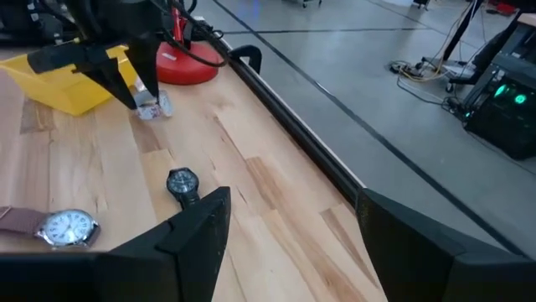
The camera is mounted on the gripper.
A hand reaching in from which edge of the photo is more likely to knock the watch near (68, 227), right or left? Left.
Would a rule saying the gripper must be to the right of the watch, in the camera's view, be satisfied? Yes.
